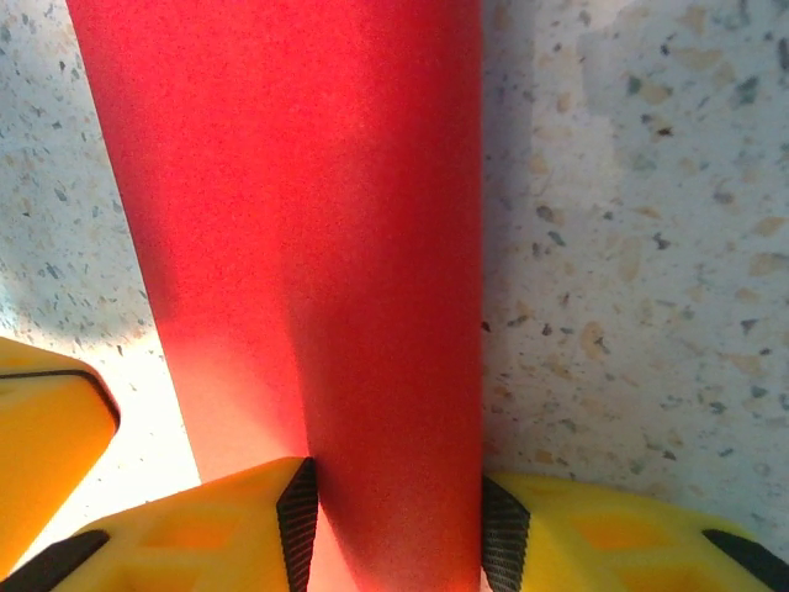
What lateral offset do the fingertips have to make up to be aligned with the red sheet at pixel (294, 141)? Reply in plain English. I'd say 0.014 m to the left.
